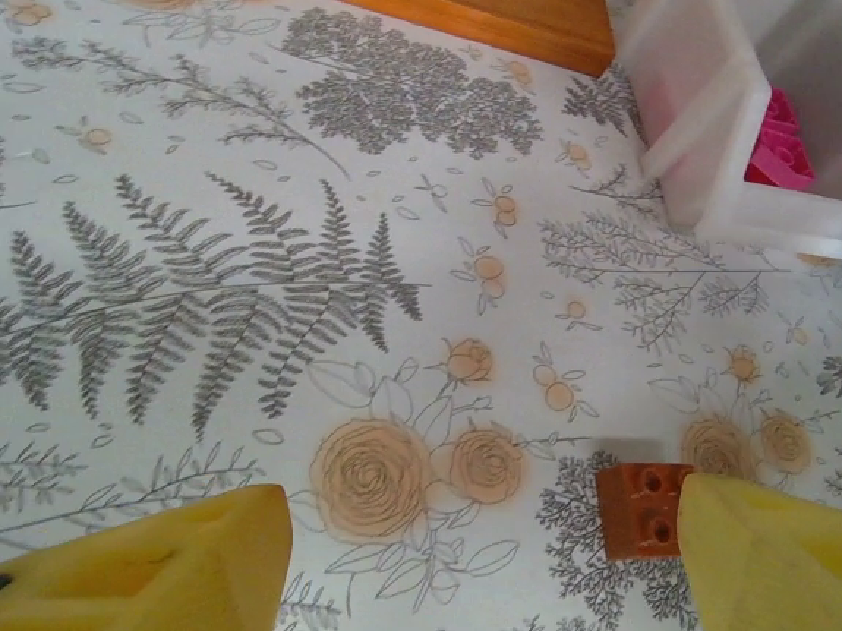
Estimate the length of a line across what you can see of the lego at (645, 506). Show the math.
Real size ≈ 3.1 cm
Edge pixels: (645, 463), (645, 558)
Size in pixels = 558 - 463 = 95 px
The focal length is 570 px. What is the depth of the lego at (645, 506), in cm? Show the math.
Distance from the camera = focal length × real size / size in pixels = 570 × 3.1 / 95 = 18.6 cm
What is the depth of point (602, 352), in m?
0.246
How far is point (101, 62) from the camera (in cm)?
22.4
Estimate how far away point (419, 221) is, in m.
0.243
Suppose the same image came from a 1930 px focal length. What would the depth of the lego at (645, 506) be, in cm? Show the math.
Distance from the camera = focal length × real size / size in pixels = 1930 × 3.1 / 95 = 63.0 cm
